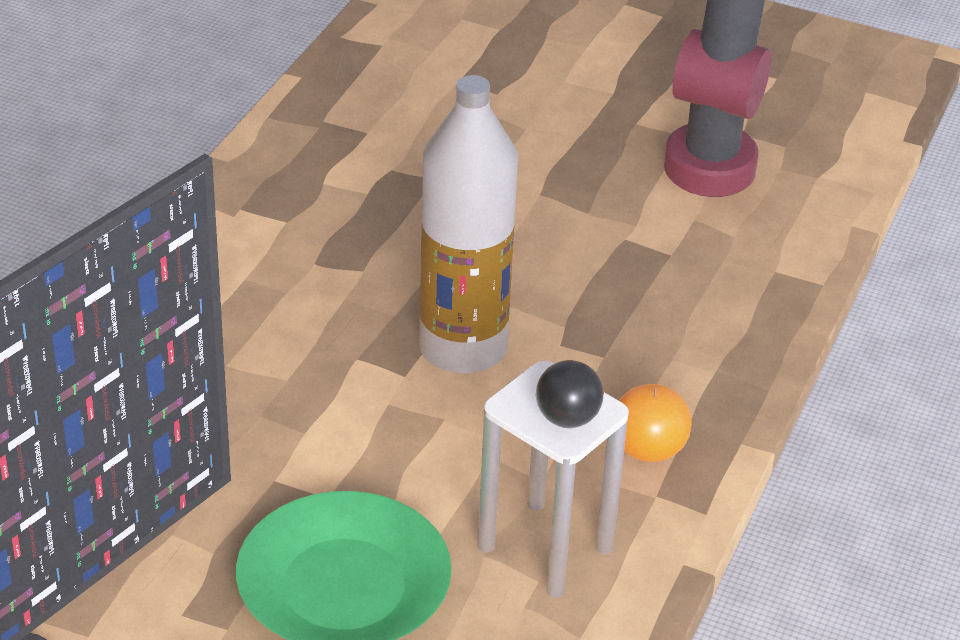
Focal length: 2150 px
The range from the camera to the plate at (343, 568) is 190 centimeters.
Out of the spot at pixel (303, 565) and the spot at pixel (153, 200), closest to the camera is the spot at pixel (153, 200).
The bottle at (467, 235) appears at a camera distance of 199 centimeters.
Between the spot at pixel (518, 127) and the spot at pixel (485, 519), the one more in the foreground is the spot at pixel (485, 519).
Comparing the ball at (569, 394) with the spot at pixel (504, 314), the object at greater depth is the spot at pixel (504, 314).
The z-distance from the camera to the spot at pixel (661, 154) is 239 centimeters.
